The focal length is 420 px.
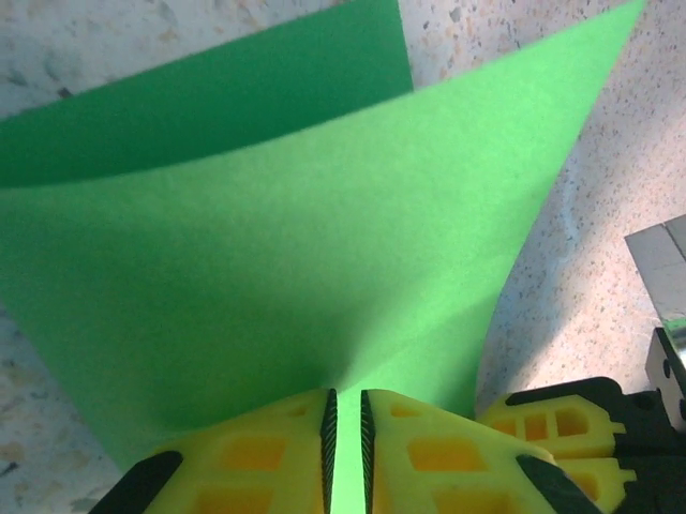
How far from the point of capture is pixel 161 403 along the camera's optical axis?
0.265 ft

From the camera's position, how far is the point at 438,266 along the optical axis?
0.12m

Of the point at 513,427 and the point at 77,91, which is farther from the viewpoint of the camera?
the point at 513,427

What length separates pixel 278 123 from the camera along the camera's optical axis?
0.274ft

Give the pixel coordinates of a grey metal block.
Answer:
(656,262)

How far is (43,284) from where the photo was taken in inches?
2.49

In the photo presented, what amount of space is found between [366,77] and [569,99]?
3.85 inches

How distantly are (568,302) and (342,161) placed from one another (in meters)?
0.17

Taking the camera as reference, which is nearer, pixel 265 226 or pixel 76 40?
pixel 76 40

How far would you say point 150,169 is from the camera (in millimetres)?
69

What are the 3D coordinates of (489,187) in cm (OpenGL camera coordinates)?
(4.4, 2.1, -12.6)

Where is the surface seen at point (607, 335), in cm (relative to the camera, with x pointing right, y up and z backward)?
(16.5, -4.9, -25.8)

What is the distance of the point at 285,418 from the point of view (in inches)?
2.92

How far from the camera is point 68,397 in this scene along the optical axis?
0.07 metres

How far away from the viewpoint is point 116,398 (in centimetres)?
7.5

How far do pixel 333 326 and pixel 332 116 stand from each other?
4.9cm

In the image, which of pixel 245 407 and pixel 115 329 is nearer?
pixel 115 329

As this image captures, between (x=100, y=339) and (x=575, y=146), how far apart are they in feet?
0.59
